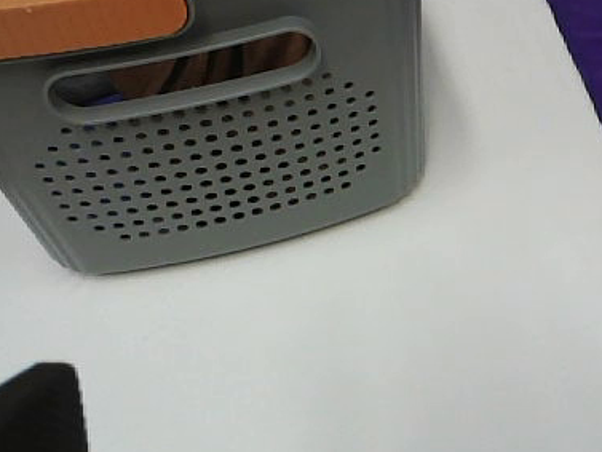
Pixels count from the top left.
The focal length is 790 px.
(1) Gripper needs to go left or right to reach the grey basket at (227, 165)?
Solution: Left, no doubt.
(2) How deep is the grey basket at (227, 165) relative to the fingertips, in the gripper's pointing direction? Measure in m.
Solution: That'd be 0.288 m.
